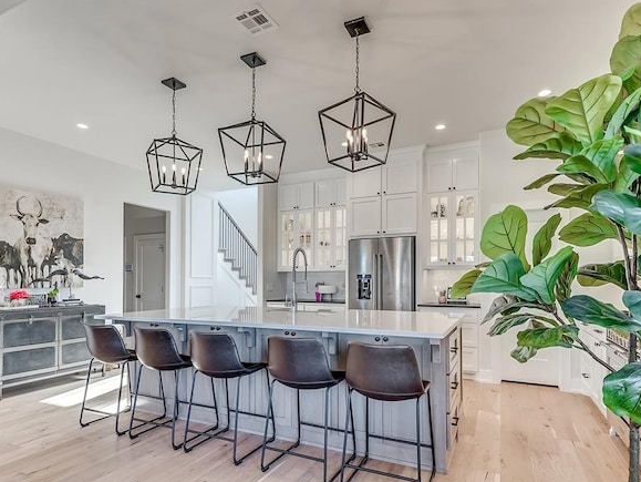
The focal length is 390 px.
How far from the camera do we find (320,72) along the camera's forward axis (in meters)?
3.29

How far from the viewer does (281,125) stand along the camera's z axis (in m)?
4.49

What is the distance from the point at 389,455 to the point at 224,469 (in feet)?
3.61

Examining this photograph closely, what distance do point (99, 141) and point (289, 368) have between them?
4.24m

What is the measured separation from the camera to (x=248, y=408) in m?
3.13

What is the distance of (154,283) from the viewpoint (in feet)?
24.2

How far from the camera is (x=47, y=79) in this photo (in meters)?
3.47

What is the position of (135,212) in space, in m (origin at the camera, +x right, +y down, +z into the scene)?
(-3.62, -0.56, 7.76)

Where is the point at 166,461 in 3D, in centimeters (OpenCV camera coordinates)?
(-105, 151, 268)

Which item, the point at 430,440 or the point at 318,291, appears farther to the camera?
the point at 318,291

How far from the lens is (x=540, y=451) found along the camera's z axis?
2766 millimetres

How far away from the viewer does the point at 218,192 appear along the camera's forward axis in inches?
308

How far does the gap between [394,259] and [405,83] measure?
7.75 feet

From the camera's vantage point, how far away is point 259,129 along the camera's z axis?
4.67 meters

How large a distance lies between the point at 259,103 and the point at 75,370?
3.82 m

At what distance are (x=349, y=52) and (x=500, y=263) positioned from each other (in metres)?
2.41

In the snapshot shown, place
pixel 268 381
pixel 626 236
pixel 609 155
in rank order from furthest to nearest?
pixel 268 381
pixel 626 236
pixel 609 155

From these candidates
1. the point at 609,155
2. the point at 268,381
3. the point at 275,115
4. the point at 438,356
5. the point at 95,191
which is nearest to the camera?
the point at 609,155

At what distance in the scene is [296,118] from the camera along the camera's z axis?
14.1 ft

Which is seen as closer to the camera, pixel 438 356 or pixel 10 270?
pixel 438 356

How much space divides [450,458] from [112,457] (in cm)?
236

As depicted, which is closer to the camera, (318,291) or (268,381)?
(268,381)

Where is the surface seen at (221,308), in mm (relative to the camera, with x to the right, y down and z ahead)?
(-980, 677, 3903)
